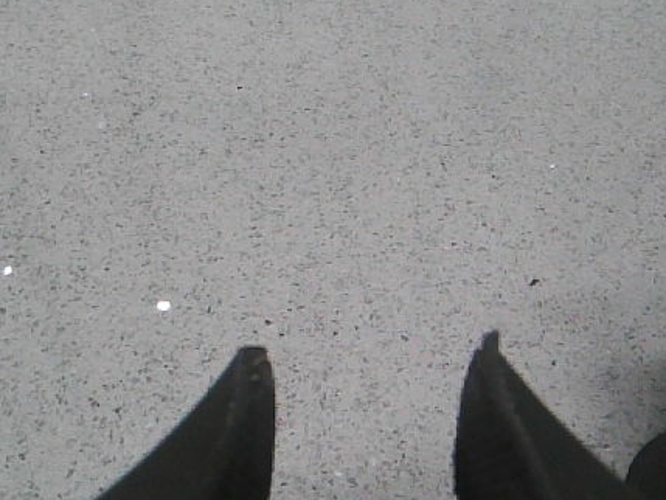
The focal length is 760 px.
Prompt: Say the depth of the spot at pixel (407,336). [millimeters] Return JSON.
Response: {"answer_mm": 357}

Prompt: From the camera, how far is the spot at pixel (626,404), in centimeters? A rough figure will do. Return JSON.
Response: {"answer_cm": 34}

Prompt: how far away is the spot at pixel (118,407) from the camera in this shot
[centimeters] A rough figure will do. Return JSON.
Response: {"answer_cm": 33}

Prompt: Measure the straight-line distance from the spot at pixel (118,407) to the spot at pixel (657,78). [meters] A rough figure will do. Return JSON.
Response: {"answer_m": 0.38}

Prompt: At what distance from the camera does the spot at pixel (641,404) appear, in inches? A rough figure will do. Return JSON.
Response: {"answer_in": 14}

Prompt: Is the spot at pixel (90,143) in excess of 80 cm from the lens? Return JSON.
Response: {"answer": false}

